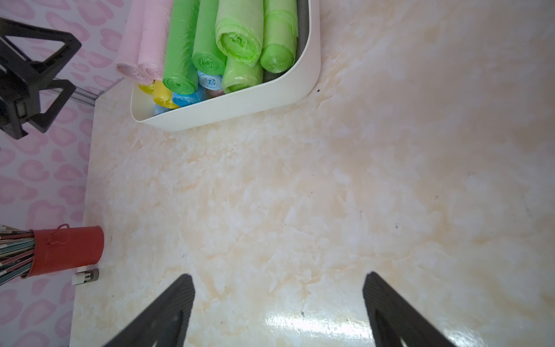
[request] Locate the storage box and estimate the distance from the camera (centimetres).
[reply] [228, 108], 30.0 cm
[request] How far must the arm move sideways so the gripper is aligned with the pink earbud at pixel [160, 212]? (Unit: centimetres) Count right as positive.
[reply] pink earbud not found
